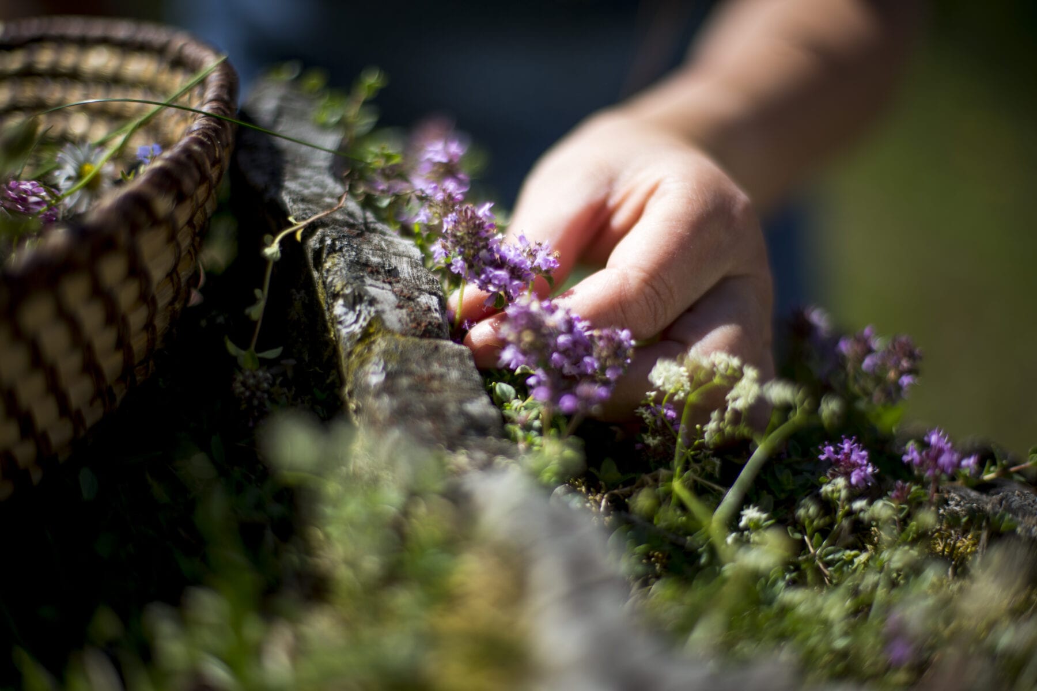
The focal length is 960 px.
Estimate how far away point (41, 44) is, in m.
0.44
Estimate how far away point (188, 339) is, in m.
0.34
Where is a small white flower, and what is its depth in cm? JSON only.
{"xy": [78, 171], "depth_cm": 34.2}
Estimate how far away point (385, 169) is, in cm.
38.4
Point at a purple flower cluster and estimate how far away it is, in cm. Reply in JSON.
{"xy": [563, 355], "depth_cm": 29.1}
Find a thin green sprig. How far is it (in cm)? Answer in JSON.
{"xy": [211, 115], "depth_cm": 31.0}
